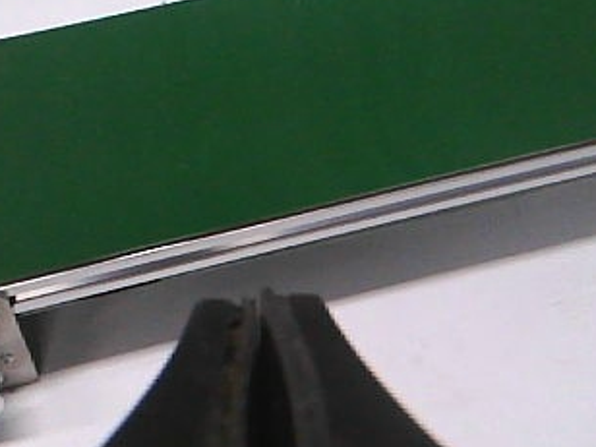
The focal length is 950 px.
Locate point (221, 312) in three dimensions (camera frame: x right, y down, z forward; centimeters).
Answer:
(-0.9, 1.0, 11.2)

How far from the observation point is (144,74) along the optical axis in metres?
0.44

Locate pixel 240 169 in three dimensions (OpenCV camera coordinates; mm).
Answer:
(-25, -23, 406)

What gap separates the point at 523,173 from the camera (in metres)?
0.41

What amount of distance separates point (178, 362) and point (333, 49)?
362mm

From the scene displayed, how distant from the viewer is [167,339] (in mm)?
439

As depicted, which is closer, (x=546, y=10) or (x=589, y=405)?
(x=589, y=405)

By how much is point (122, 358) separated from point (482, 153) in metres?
0.18

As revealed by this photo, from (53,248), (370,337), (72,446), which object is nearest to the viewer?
(53,248)

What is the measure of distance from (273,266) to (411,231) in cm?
7.0

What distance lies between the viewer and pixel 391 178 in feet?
1.31

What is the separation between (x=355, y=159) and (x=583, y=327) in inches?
5.08

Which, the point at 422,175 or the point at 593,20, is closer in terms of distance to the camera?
the point at 422,175

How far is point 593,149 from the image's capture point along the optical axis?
408mm

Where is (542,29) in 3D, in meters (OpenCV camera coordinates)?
(0.115, -0.092, 0.449)

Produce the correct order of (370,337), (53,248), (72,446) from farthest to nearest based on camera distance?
(370,337) > (72,446) > (53,248)

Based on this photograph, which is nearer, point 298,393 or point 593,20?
point 298,393

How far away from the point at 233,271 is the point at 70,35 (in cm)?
14.2

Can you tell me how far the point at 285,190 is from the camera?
39.8 centimetres

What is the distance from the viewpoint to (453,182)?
0.40 metres

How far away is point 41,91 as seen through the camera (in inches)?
17.26

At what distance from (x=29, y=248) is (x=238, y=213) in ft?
0.28

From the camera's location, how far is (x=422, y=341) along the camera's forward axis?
0.43 meters
